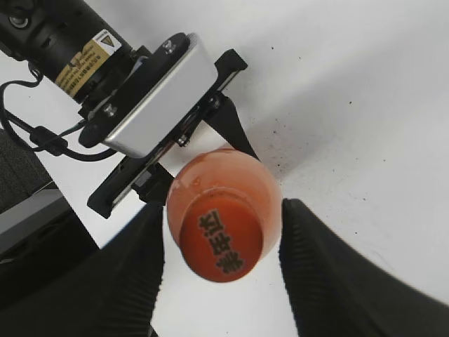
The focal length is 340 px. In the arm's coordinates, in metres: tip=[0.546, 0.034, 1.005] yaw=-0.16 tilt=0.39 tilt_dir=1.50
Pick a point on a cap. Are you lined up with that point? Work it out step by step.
Cap: at (221, 238)
Where the gripper would land: (222, 228)
Offset right in the picture ≈ -0.001 m
Offset up in the picture ≈ -0.002 m
Picture right, in the arm's axes = (cos(yaw), sin(yaw)) = (cos(-0.16), sin(-0.16)) = (0.987, -0.159)
Picture up, in the arm's axes = (-sin(yaw), cos(yaw)) = (0.159, 0.987)
Move = offset right * picture right + offset up * picture up = -0.001 * (0.987, -0.159) + (-0.002) * (0.159, 0.987) = (-0.001, -0.002) m
New position = tip + move = (0.546, 0.034) + (-0.001, -0.002) = (0.545, 0.032) m
Length of the move = sqrt((-0.001)^2 + (-0.002)^2) = 0.002 m
Lined up (within 0.02 m)? 0.002 < 0.02, so yes
